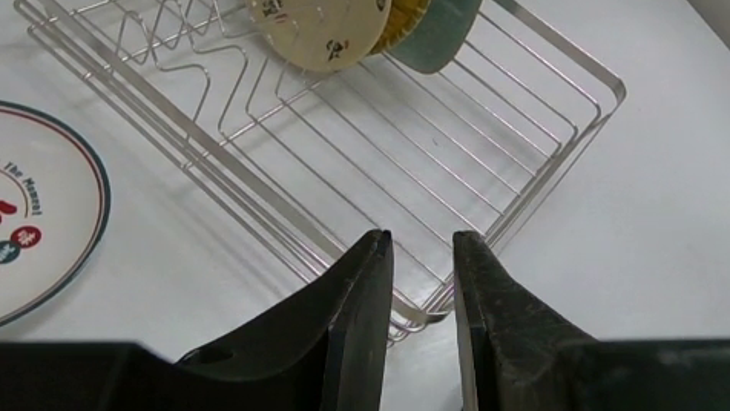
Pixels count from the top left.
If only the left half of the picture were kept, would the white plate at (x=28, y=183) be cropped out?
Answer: No.
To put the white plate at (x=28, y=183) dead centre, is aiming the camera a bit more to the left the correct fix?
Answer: Yes.
